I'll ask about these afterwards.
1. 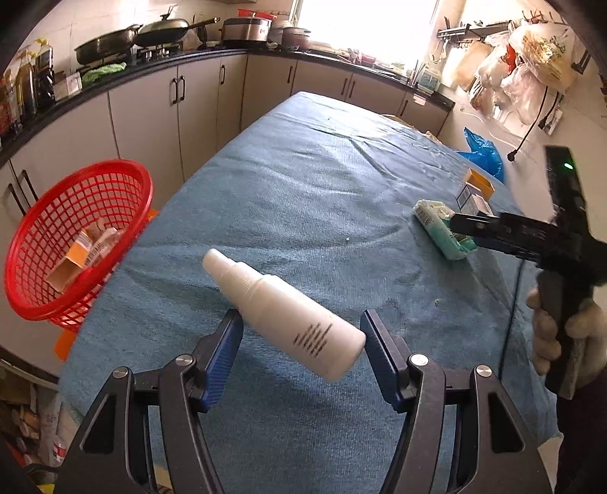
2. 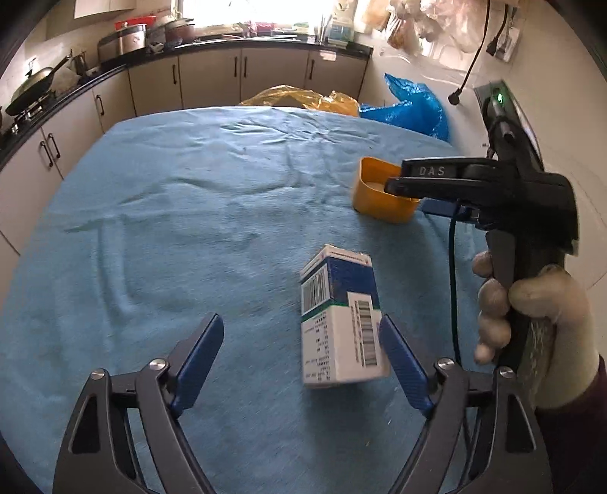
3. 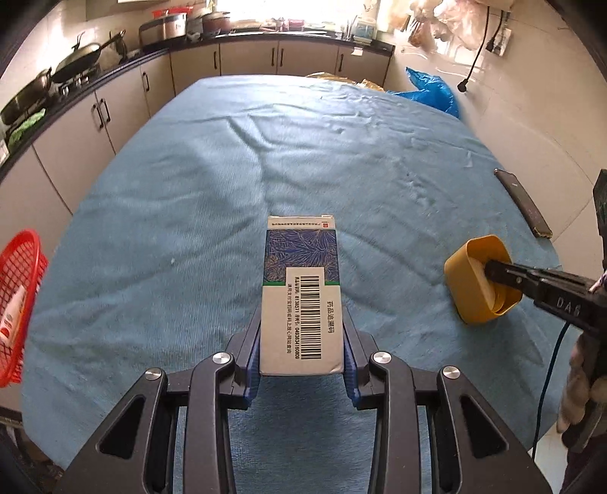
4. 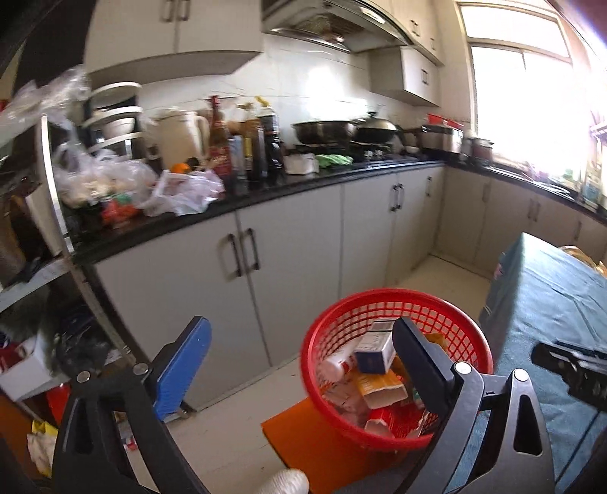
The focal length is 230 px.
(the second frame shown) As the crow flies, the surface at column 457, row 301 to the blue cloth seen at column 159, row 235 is 10.5in.
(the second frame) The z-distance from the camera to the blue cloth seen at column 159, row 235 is 6.7in.
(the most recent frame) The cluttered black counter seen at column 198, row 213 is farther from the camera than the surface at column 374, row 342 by 10.2in.
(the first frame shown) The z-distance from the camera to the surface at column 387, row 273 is 7.1in.
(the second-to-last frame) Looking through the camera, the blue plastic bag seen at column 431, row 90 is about 24.8in away.
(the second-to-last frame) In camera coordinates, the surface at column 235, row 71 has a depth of 44.0in.
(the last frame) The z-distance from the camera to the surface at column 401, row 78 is 45.8in.
